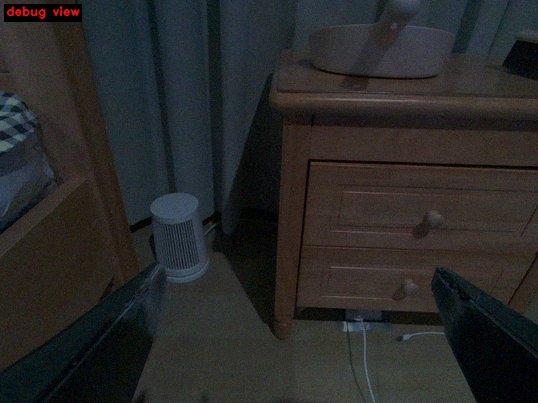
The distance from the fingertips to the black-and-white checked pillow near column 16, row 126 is 16.1in.
